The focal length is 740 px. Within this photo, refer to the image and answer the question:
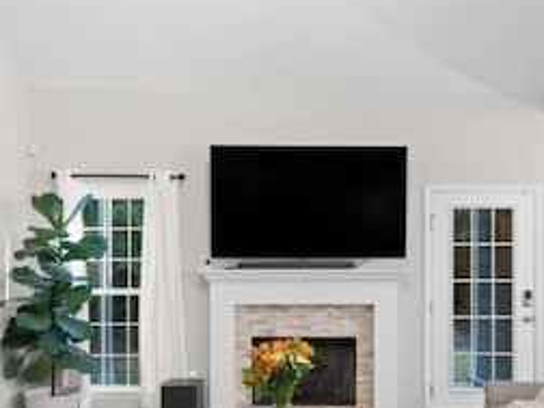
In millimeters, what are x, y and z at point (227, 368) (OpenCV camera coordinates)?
(-351, 1324, 5900)

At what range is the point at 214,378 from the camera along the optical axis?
5.89 metres

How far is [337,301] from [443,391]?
1.18m

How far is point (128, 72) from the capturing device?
6.09m

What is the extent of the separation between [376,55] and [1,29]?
9.21ft

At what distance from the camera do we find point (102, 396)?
6096 mm

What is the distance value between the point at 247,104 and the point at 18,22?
181 cm

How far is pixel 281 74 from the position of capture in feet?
19.9

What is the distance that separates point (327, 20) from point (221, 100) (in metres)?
1.11

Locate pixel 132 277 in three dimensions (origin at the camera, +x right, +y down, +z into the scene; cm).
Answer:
(-115, 62, 621)

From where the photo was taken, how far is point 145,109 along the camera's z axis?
20.3 feet

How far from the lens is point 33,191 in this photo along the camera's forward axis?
6104 millimetres

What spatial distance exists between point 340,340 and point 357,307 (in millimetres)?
300

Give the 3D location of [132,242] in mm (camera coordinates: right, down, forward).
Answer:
(-1151, 335, 6235)

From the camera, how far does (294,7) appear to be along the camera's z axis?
557 cm

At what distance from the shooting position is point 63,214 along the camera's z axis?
6049mm

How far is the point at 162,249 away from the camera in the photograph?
599 cm

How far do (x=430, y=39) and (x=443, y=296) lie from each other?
6.74 feet
